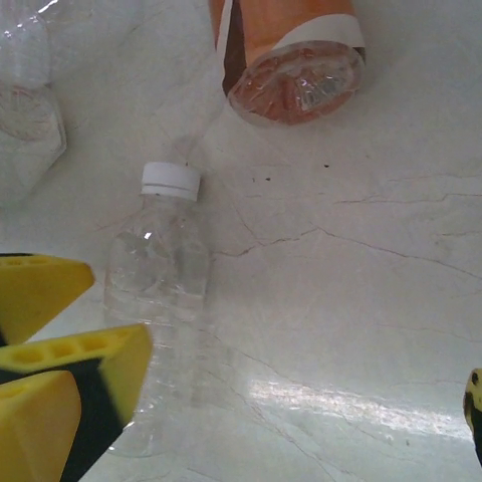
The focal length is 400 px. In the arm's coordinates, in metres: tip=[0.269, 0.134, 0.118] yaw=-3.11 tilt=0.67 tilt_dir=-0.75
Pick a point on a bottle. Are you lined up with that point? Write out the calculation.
Bottle: pixel (6, 136)
Spot straight below the gripper: (381, 313)
Offset right in the image ~ -0.228 m
Offset up in the image ~ 0.106 m
Image right, in the arm's axes = (cos(yaw), sin(yaw)) = (cos(-3.11), sin(-3.11)) = (-1.000, -0.032)
Image up, in the arm's axes = (-sin(yaw), cos(yaw)) = (0.032, -1.000)
Move = offset right * image right + offset up * image up = -0.228 * (-1.000, -0.032) + 0.106 * (0.032, -1.000) = (0.231, -0.099) m
Target = tip + move = (0.269, 0.134) + (0.231, -0.099) = (0.500, 0.035) m
Distance to move = sqrt(0.231**2 + (-0.099)**2) = 0.251 m
Lined up (within 0.02 m)? 0.251 >= 0.02, so no
